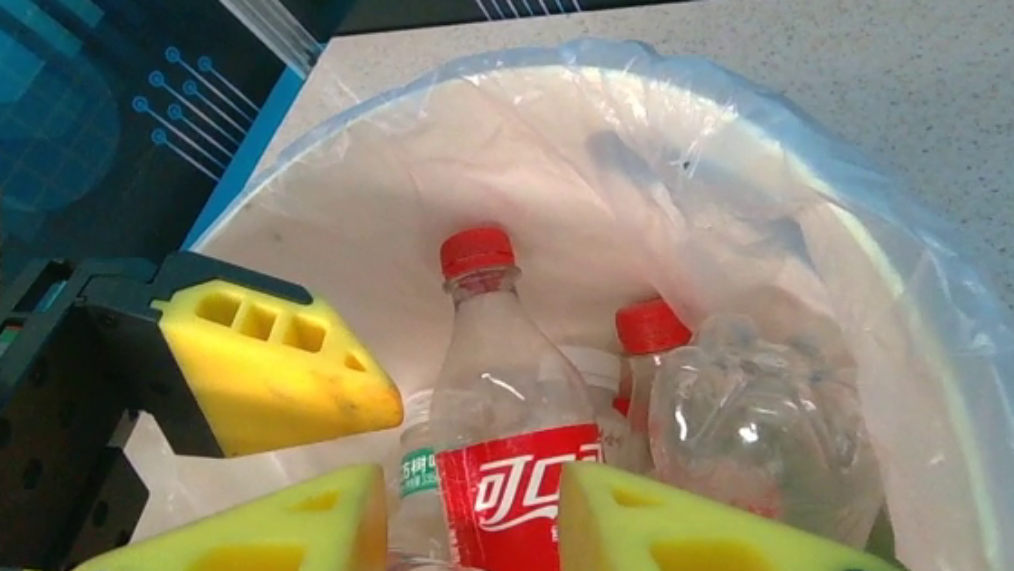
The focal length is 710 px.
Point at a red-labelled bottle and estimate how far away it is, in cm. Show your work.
Pixel: (513, 417)
Opposite edges: (432, 430), (591, 403)
Apparent span = √((591 − 432)² + (430 − 403)²) = 161 px
Physical span ≈ 6.0 cm
Distance from the camera = focal length × physical span / apparent span = 710 × 6.0 / 161 = 26.5 cm
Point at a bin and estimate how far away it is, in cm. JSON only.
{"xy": [641, 173], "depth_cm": 21.2}
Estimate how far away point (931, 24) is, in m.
0.48
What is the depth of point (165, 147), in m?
0.85
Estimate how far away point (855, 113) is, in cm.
48.1
